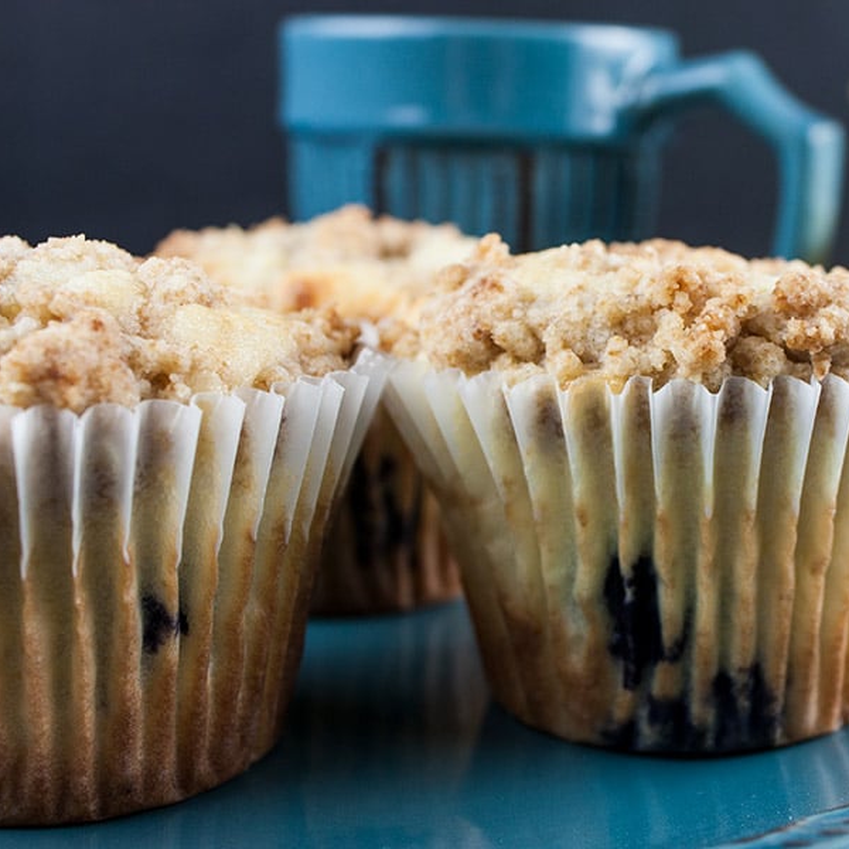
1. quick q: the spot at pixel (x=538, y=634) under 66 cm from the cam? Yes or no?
yes
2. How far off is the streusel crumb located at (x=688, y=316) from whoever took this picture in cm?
about 27.2 cm
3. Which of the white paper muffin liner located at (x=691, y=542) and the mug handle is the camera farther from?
the mug handle
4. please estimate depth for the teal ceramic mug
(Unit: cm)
about 42.4 cm
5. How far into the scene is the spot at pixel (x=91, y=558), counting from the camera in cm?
about 26.0 cm
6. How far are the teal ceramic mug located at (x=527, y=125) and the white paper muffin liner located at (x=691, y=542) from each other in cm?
about 16.5 cm
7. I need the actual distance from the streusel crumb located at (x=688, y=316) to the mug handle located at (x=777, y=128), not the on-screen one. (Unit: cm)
about 15.7 cm
